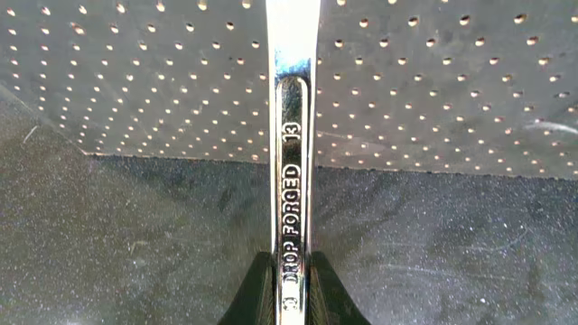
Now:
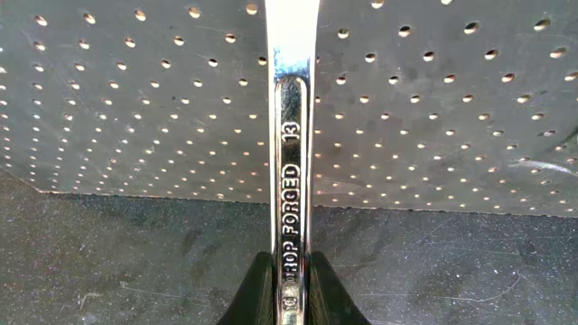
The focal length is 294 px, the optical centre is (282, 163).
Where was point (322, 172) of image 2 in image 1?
[353, 133]
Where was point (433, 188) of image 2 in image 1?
[453, 149]
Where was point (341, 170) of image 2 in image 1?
[371, 131]
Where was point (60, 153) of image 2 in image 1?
[113, 114]
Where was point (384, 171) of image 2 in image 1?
[409, 133]
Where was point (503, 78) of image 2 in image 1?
[528, 41]
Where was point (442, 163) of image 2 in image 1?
[463, 125]
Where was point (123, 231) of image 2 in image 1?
[164, 189]
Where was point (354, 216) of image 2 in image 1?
[377, 177]
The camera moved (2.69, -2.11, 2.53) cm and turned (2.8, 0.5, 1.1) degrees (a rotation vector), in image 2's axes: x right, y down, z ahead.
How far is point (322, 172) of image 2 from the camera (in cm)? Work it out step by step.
In image 1: (353, 133)
Lens distortion: small
With the camera's turn undone = (353, 133) rotated by (-2.8, -0.5, -1.1) degrees = (350, 146)
Disparity in x = 350 - 322 = 28 px
Pixels from centre = 350 - 282 = 68 px
Depth = (focal length * move right - pixels from centre * move ahead) / disparity = (294 * 2.69 - 68 * 2.53) / 28 = (790.86 - 172.04) / 28 = 618.82 / 28 = 22.1 cm
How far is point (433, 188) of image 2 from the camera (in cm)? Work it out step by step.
In image 1: (453, 149)
Lens distortion: small
With the camera's turn undone = (453, 149) rotated by (-2.8, -0.5, -1.1) degrees = (449, 160)
Disparity in y = 160 - 188 = -28 px
Pixels from centre = 160 - 163 = -3 px
Depth = (focal length * move down - pixels from centre * move ahead) / disparity = (294 * (-2.11) - (-3) * 2.53) / (-28) = (-620.34 - (-7.59)) / (-28) = -612.75 / (-28) = 21.9 cm
